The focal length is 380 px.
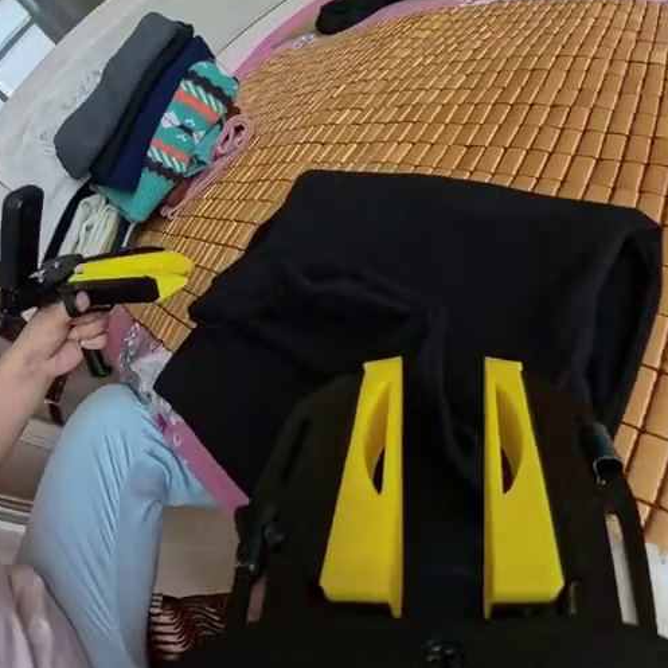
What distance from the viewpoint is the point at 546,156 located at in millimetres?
264

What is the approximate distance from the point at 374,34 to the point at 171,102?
40.2cm

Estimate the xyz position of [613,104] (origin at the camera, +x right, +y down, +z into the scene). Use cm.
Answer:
(24.0, -22.5, 24.5)

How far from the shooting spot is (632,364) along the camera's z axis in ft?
0.500

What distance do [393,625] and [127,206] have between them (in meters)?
0.691

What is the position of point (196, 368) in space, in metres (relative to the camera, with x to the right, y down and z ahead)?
(-0.137, 0.032, 0.369)

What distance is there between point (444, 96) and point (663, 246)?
317 mm

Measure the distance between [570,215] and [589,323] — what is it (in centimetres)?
8.5

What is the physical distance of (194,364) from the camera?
374 mm

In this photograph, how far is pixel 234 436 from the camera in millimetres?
303

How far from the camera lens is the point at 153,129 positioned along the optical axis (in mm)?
532

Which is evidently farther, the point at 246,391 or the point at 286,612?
the point at 246,391

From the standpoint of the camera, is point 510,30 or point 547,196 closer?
point 547,196

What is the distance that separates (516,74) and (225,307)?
1.302ft

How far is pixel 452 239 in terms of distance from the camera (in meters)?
0.253

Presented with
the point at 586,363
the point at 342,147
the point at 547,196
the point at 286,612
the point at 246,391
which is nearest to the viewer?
the point at 286,612

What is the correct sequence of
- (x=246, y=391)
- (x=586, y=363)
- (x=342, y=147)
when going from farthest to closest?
1. (x=342, y=147)
2. (x=246, y=391)
3. (x=586, y=363)

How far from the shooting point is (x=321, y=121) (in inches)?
19.46

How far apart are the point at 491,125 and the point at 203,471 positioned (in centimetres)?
44.6

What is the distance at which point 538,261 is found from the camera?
0.675 feet

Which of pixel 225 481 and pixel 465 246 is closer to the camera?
pixel 465 246

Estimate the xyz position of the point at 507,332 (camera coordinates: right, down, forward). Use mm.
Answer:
(98, -2, 199)

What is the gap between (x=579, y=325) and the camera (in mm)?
169
